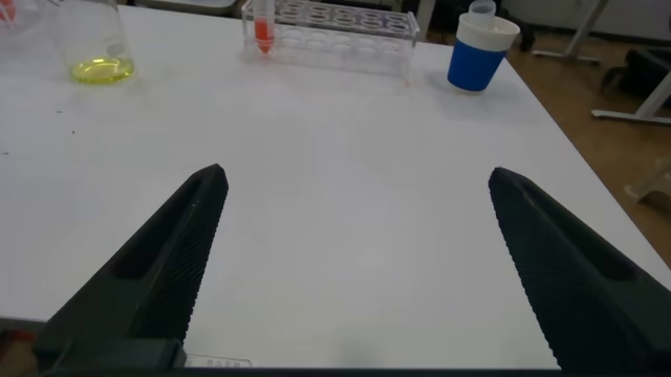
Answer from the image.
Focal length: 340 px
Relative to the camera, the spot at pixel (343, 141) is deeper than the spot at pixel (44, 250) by 0.134 m.
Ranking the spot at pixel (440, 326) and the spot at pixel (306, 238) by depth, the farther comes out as the spot at pixel (306, 238).
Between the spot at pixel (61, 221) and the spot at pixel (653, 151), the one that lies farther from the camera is the spot at pixel (653, 151).
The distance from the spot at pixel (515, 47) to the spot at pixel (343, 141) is 3.031 m.
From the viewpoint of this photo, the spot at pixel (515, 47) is 2.770 m away.
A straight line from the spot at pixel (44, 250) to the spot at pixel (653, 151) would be 2.524 m long.
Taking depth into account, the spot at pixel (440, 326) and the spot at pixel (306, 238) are 0.121 m apart.
